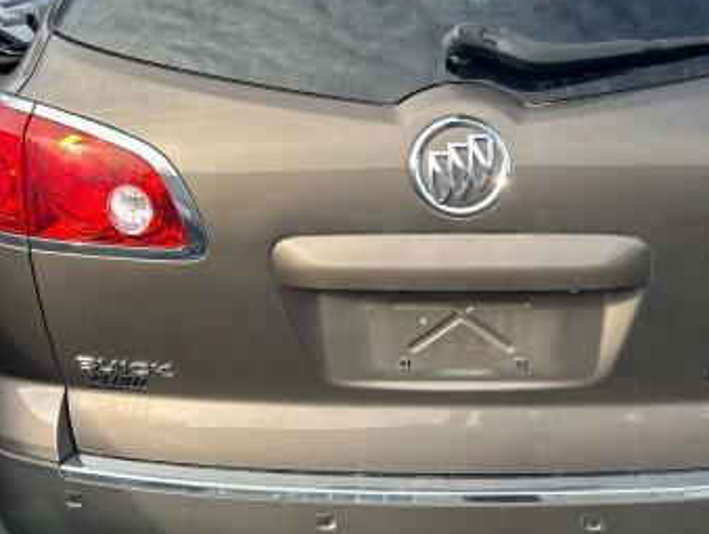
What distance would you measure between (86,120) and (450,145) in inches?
25.5

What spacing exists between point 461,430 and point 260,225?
495mm

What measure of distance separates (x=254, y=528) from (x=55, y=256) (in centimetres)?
60

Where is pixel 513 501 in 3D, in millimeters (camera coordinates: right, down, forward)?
(275, 404, 1644)

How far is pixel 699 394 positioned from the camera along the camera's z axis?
164 centimetres

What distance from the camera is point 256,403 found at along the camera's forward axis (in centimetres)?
173

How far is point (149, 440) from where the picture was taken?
177 centimetres

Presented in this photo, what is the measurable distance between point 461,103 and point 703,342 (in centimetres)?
59

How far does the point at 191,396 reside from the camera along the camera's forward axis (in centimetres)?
176

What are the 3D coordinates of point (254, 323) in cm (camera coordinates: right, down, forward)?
(-17, 10, 170)

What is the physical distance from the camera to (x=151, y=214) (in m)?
1.71

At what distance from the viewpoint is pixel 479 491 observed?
5.42ft

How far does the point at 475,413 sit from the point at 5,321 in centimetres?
89

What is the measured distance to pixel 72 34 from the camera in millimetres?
1897

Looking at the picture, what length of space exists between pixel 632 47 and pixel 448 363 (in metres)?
0.64

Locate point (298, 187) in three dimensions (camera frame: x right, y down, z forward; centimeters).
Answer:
(-9, -13, 164)

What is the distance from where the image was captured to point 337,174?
5.30 feet

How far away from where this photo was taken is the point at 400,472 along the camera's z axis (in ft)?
5.52
